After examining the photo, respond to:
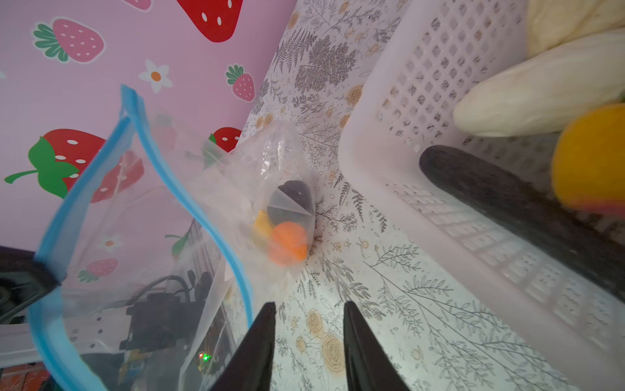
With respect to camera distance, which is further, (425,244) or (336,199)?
(336,199)

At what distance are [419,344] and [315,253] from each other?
156 millimetres

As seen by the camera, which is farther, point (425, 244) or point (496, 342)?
point (496, 342)

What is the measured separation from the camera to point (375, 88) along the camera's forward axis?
177mm

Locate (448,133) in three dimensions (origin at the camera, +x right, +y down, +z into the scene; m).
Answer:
(0.135, -0.051, 0.213)

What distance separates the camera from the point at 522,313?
0.093 metres

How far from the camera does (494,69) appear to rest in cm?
19.9

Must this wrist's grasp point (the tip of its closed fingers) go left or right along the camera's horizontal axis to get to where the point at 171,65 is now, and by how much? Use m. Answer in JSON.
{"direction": "left", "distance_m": 0.321}

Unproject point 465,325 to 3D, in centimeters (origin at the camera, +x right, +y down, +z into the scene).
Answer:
(13.4, 10.8, 18.6)

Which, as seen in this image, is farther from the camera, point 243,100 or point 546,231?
point 243,100

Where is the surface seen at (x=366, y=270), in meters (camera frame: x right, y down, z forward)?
(0.068, 0.090, 0.259)

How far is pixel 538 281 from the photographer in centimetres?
11.5

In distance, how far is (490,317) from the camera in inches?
6.96

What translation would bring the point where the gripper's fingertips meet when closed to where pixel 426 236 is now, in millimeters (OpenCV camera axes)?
(68, -26, 31)

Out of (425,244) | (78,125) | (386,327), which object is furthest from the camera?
(78,125)

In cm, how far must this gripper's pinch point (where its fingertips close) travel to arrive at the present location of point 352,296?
19.2

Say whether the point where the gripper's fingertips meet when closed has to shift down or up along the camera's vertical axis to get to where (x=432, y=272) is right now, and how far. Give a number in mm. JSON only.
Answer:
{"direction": "down", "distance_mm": 25}

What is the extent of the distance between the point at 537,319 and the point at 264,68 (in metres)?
0.685

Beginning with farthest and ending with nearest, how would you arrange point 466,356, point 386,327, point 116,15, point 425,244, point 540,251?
1. point 116,15
2. point 386,327
3. point 466,356
4. point 540,251
5. point 425,244

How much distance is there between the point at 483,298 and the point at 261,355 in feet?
0.336

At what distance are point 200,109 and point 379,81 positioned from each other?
54.5 cm

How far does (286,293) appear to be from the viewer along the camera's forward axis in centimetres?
34.3

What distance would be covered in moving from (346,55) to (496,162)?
278 mm

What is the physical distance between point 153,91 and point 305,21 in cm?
38.2

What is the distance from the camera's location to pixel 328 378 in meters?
0.263

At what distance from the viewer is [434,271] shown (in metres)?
0.211

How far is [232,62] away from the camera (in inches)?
22.57
